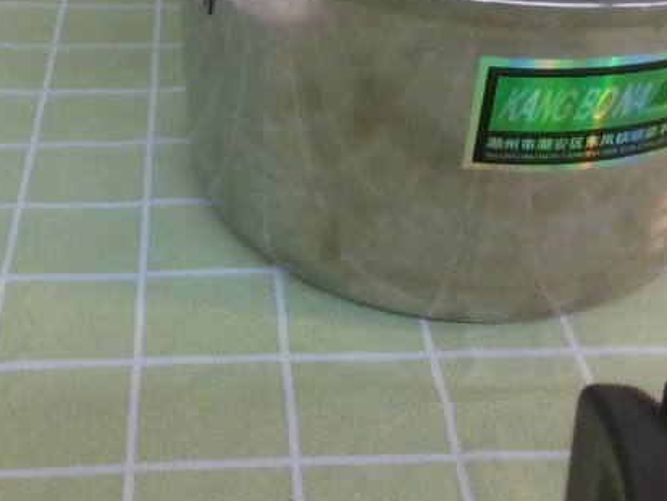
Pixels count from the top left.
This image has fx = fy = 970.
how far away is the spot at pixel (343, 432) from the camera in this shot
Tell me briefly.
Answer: 330 mm, roughly.
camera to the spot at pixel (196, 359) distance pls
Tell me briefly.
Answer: Around 352 mm.
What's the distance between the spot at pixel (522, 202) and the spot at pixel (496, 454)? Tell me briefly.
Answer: About 83 mm, straight-line.
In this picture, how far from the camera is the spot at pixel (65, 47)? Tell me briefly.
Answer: 524 mm, roughly.
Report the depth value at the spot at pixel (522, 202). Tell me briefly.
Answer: Estimated at 330 mm.
